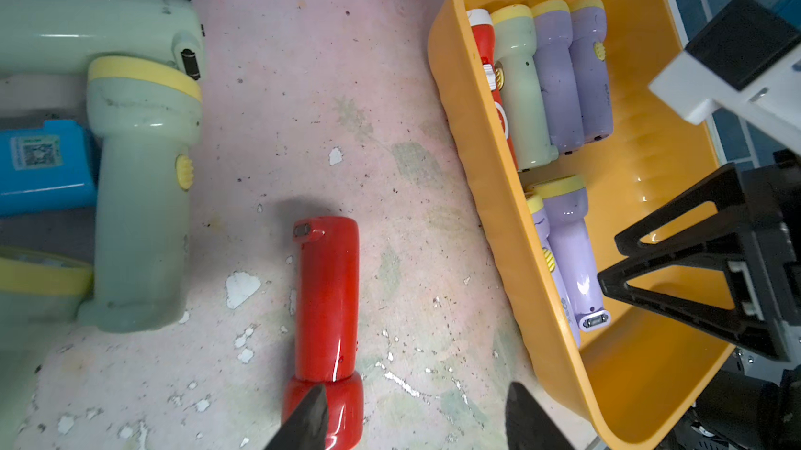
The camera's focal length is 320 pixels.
Q: Does the red flashlight located at 326,295 lie closer than 80 mm to the tips of the claw?
1: Yes 2: No
A: 2
Q: fingertips to the yellow tray located at 663,136, forward component along the approach axis only?
1: 420 mm 2: 262 mm 3: 164 mm
A: 2
Q: How far is the yellow tray located at 663,136 displaced sideways from the gripper fingers?
1: right by 255 mm 2: left by 255 mm
A: 1
